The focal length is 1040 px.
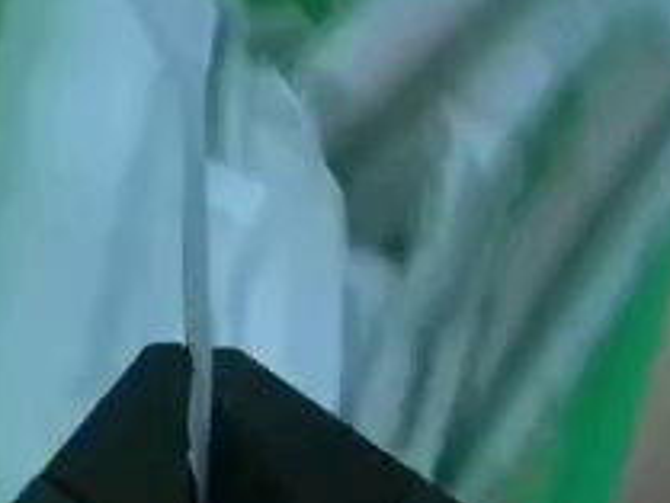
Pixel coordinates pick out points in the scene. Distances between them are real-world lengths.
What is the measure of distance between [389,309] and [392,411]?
15mm

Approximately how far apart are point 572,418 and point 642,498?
0.06 metres

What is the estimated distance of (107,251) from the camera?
5.68 inches

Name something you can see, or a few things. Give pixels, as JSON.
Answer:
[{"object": "thin white packet", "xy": [200, 155]}]

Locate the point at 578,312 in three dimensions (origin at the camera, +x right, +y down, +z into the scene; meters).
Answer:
(0.035, 0.009, 0.166)

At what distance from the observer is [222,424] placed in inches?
3.55

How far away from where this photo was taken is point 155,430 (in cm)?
8.4

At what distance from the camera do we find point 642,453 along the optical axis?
0.22m

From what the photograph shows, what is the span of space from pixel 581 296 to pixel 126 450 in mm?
101

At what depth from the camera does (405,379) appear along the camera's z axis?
0.523 feet

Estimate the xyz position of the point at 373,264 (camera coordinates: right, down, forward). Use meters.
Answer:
(0.005, 0.002, 0.157)

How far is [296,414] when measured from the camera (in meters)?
0.09

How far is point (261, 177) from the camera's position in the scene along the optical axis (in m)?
0.15

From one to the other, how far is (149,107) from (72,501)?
8.5 centimetres

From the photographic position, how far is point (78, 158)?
143mm
